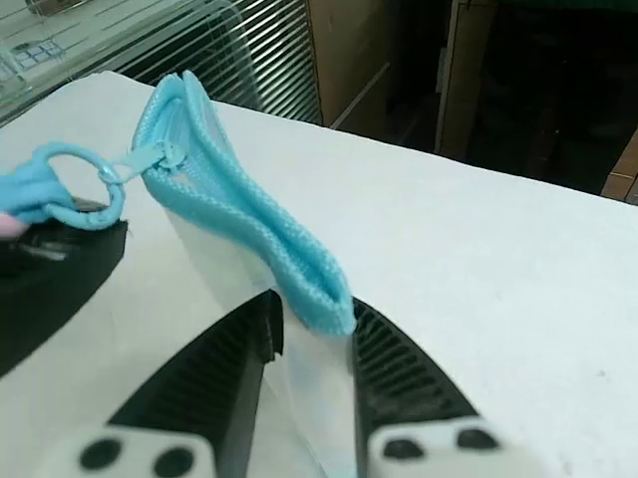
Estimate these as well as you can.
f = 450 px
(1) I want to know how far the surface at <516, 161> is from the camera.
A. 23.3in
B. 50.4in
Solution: B.
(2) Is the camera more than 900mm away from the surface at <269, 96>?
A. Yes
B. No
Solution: A.
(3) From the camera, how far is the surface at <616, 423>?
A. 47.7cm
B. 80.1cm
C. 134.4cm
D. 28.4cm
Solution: D.
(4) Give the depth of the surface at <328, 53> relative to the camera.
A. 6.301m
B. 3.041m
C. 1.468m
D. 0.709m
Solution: C.
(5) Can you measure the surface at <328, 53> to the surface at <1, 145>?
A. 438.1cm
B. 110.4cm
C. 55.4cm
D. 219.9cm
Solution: B.
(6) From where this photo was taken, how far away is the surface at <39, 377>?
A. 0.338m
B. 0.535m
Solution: A.
